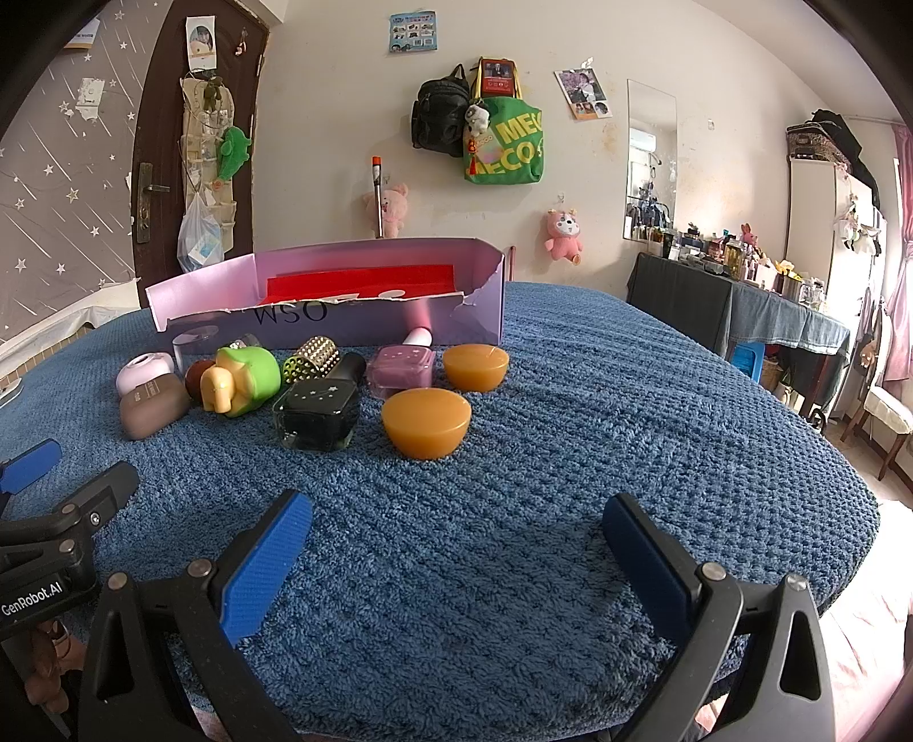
For this image, determine the depth of the brown case seen at (157,403). (Unit: mm) No need to be exact.
Answer: Roughly 142 millimeters from the viewpoint.
How far is it from the brown case seen at (157,403) over to the orange disc seen at (426,423) (mm)? No need to be exact.
Answer: They're about 156 millimeters apart.
What distance separates the orange disc seen at (426,423) from the camera (mm)? No need to be exact.
Answer: The camera is 137 millimeters from the orange disc seen at (426,423).
Width of the orange disc seen at (426,423) please. (Unit: mm) No need to be exact.
Answer: It's about 34 millimeters across.
For this image, determine the depth of the blue cloth seen at (457,596). (Unit: mm) No need to be exact.
Answer: I'd estimate 86 millimeters.
